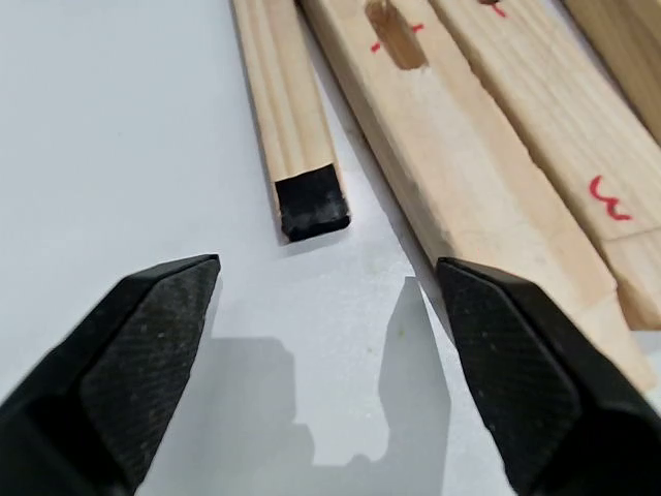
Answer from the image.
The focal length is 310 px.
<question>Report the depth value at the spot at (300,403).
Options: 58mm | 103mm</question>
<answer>103mm</answer>
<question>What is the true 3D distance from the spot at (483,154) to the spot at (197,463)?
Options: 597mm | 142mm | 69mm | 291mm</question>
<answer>142mm</answer>
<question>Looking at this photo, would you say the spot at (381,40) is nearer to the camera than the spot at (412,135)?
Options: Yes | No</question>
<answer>No</answer>
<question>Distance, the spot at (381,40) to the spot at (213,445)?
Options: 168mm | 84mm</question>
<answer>168mm</answer>
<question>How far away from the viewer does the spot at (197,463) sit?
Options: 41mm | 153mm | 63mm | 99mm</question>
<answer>99mm</answer>
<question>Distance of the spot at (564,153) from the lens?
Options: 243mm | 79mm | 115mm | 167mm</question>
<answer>115mm</answer>
